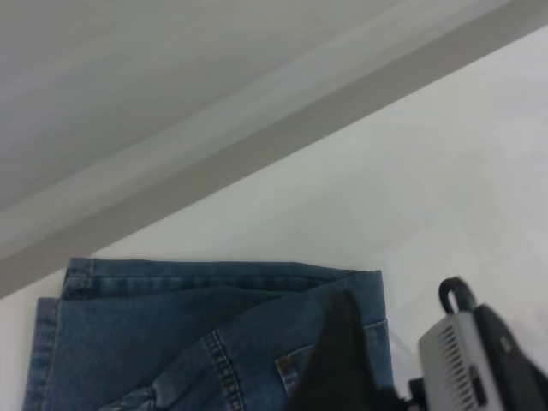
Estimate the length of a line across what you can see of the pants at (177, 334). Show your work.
Real size ≈ 29.2 cm
Opposite edges: (34, 334), (388, 334)
Size in the image = 388 − 34 = 354 px
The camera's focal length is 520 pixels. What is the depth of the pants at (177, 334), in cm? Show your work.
Distance = focal length × real size / size in the image = 520 × 29.2 / 354 = 42.9 cm
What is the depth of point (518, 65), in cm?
51.0
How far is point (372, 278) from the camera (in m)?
0.45
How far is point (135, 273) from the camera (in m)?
0.45
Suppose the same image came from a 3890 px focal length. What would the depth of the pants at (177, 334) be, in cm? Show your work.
Distance = focal length × real size / size in the image = 3890 × 29.2 / 354 = 320.9 cm
